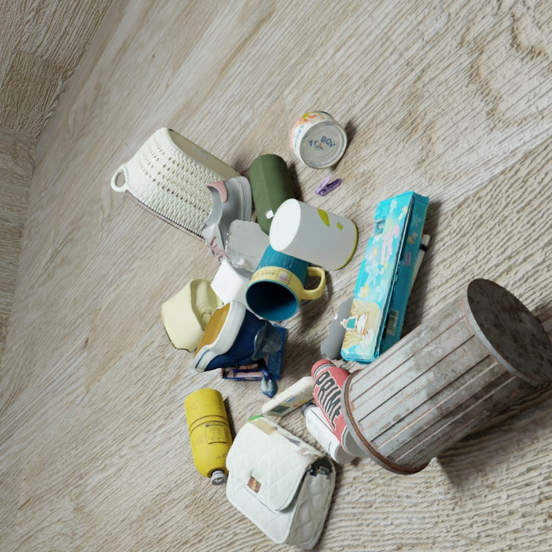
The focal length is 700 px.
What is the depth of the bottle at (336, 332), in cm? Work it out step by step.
Edge pixels: (349, 297), (336, 359)
True size ~ 8.9 cm
Size in the image = sqrt((349 - 336)**2 + (359 - 297)**2) = 63 px
Depth = focal length * true size / size in the image = 700 * 8.9 / 63 = 98.9 cm
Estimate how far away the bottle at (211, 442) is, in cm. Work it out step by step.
Edge pixels: (202, 389), (219, 485)
True size ~ 16.5 cm
Size in the image = sqrt((219 - 202)**2 + (485 - 389)**2) = 97 px
Depth = focal length * true size / size in the image = 700 * 16.5 / 97 = 119.1 cm
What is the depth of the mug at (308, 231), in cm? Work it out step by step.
Edge pixels: (272, 219), (354, 251)
True size ~ 13.1 cm
Size in the image = sqrt((354 - 272)**2 + (251 - 219)**2) = 88 px
Depth = focal length * true size / size in the image = 700 * 13.1 / 88 = 104.2 cm
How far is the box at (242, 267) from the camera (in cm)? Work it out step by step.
Edge pixels: (253, 221), (227, 303)
True size ~ 14.5 cm
Size in the image = sqrt((253 - 227)**2 + (303 - 221)**2) = 86 px
Depth = focal length * true size / size in the image = 700 * 14.5 / 86 = 118.0 cm
